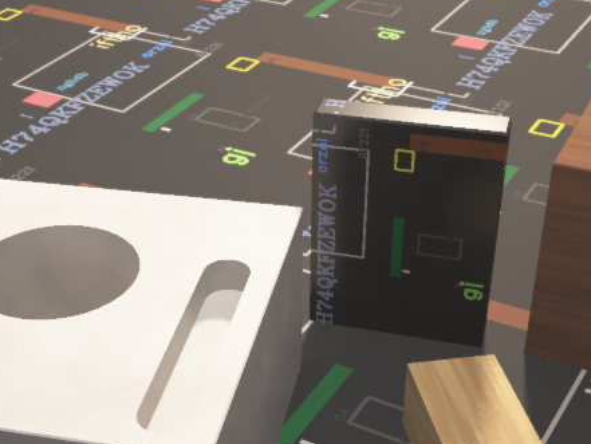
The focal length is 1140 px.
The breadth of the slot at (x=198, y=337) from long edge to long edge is 0.014 m.
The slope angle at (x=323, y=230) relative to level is 90°.
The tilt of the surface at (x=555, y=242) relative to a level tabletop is 90°.
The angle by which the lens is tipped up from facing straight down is 59°.
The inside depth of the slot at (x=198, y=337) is 0.011 m.
